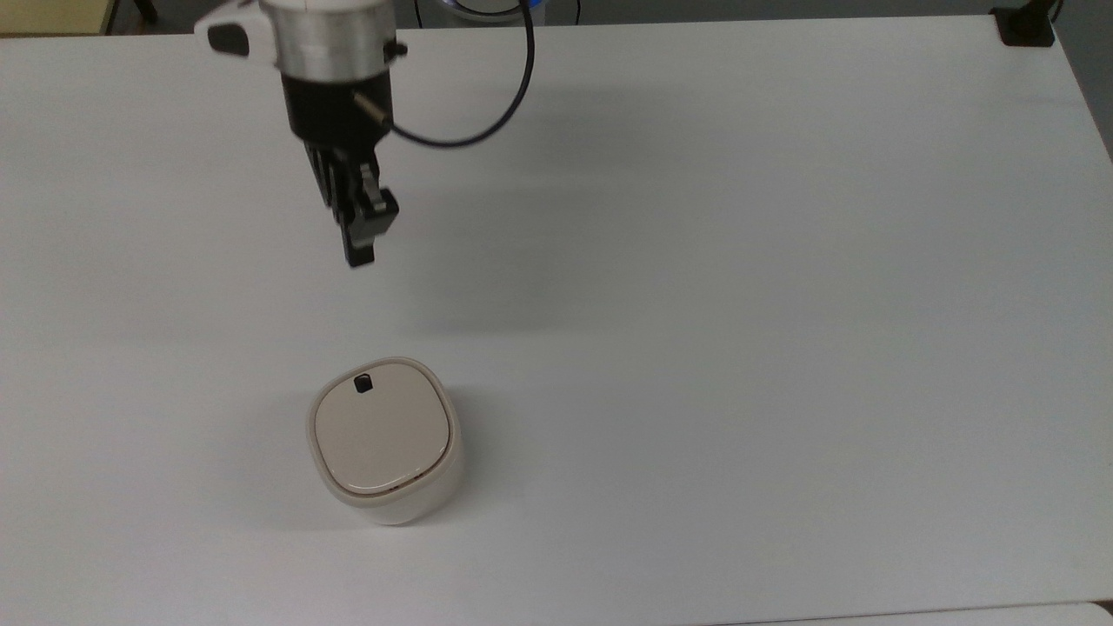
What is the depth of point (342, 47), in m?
0.496
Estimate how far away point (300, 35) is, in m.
0.489
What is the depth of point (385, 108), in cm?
55.4
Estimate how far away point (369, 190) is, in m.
0.566
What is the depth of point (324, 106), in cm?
52.7
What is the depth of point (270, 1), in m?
0.482
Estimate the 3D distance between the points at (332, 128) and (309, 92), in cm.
2.8
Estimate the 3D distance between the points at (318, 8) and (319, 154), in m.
0.135
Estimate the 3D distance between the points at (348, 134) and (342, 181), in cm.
5.0
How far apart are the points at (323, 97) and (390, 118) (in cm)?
5.8
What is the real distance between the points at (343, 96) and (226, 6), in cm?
9.3
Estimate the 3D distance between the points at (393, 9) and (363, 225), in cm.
15.3
